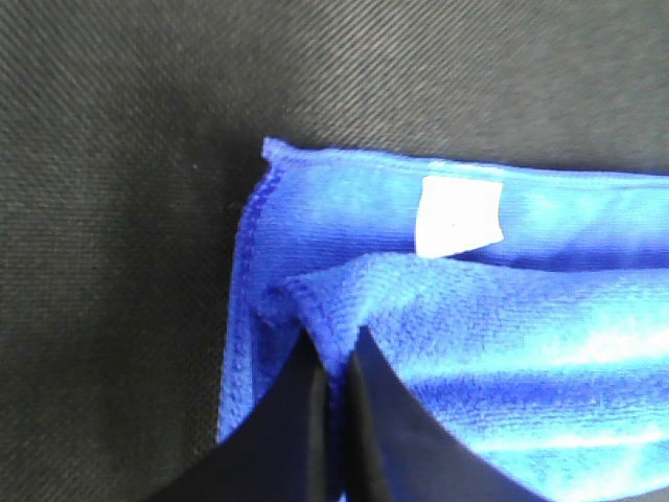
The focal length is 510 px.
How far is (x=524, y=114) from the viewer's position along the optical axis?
0.174 metres

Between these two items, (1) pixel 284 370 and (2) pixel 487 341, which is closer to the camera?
(1) pixel 284 370

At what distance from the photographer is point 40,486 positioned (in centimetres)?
12.7

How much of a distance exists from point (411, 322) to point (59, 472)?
97mm

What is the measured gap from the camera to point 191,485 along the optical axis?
6.1 centimetres

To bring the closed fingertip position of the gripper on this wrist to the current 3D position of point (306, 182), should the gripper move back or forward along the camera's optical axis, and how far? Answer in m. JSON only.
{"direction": "forward", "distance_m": 0.025}

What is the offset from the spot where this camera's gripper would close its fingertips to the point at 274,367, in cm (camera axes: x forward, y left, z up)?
(1.4, 1.5, -0.5)

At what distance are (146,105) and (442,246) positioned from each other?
0.312ft

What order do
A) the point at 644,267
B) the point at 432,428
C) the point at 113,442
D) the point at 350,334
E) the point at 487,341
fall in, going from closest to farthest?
the point at 432,428, the point at 350,334, the point at 113,442, the point at 487,341, the point at 644,267

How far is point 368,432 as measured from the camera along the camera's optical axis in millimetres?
75

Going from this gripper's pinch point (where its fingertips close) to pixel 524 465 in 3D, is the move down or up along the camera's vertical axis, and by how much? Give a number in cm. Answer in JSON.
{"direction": "down", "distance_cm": 4.5}

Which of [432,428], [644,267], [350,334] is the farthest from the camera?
[644,267]

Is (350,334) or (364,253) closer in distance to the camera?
(350,334)

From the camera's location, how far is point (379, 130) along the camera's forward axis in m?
0.155

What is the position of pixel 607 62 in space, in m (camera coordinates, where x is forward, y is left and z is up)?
(0.186, -0.098, 0.059)

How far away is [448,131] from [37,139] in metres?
0.114

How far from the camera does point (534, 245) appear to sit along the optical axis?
0.578 ft

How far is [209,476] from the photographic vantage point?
6.3 cm

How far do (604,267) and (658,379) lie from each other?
0.133 feet

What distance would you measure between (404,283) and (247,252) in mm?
45

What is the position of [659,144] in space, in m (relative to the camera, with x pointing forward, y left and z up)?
(0.198, -0.124, 0.032)

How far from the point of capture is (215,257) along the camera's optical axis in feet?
0.458

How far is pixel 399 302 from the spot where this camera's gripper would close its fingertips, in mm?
32

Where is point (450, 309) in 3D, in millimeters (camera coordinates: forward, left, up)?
(150, -34, -24)

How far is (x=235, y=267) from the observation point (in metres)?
0.139

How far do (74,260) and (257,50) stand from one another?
71 millimetres

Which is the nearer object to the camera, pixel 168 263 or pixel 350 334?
pixel 350 334
